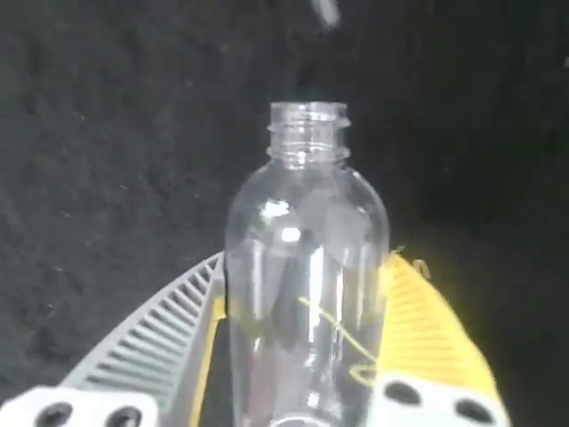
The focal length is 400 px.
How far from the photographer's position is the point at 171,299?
10.4cm

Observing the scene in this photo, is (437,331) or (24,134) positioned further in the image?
(24,134)

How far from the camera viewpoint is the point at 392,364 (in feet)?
0.289

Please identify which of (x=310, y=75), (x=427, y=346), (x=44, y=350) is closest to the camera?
(x=427, y=346)

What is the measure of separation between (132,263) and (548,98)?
14.6 cm

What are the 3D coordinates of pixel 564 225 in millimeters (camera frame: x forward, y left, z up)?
(138, -99, -6)

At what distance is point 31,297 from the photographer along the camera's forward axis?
0.151 meters

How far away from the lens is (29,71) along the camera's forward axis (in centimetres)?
11.9

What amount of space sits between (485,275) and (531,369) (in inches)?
2.01

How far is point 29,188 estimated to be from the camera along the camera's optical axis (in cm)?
13.4

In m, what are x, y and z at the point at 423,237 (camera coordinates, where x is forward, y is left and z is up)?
(0.140, -0.052, -0.010)

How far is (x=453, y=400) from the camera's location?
0.074m

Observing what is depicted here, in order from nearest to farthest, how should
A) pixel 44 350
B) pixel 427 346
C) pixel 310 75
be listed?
1. pixel 427 346
2. pixel 310 75
3. pixel 44 350

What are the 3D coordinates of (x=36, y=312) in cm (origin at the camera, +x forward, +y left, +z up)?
(15.4, 9.0, -3.9)

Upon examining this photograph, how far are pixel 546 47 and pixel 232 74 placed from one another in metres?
0.092

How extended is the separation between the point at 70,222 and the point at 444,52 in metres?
0.130

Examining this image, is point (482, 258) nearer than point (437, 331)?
No

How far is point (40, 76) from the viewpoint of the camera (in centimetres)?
12.0

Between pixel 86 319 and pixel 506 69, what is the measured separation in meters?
0.166

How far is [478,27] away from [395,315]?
0.277ft

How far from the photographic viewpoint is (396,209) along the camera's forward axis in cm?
13.6

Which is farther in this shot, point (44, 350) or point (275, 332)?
point (44, 350)

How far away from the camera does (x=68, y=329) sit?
156 mm
